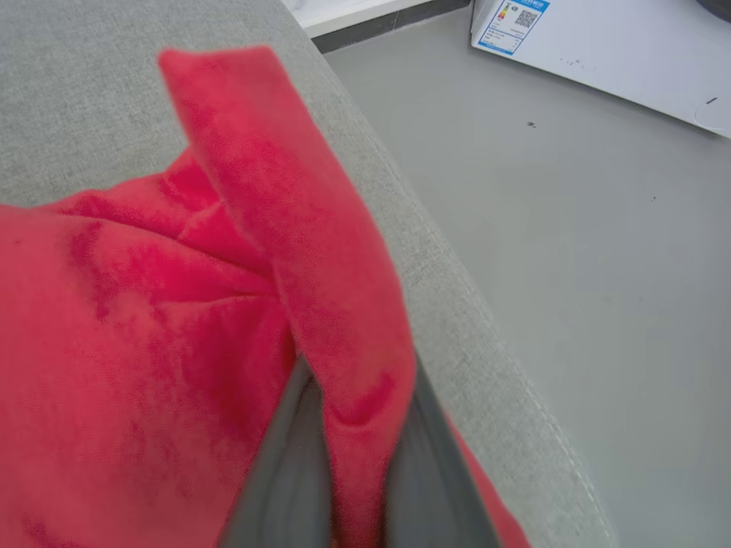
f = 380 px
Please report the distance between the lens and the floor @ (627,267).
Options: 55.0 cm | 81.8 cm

55.0 cm

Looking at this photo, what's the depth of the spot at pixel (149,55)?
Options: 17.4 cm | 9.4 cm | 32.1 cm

17.4 cm

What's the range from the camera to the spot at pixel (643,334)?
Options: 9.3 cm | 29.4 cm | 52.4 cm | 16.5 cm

52.4 cm

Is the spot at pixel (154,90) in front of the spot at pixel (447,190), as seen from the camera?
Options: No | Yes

Yes

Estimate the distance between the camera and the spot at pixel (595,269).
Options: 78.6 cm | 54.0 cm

54.0 cm

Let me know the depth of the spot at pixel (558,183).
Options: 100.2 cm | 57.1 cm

57.1 cm

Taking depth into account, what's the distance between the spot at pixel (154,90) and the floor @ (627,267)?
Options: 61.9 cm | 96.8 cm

61.9 cm

